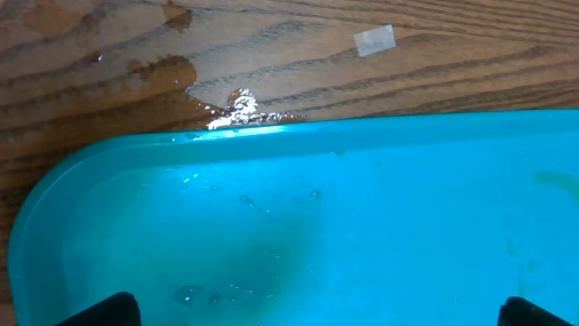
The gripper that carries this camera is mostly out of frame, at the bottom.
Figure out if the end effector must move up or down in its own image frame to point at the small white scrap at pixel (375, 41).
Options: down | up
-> up
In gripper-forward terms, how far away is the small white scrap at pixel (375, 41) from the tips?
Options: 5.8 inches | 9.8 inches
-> 5.8 inches
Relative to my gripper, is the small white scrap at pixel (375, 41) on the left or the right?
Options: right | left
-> right
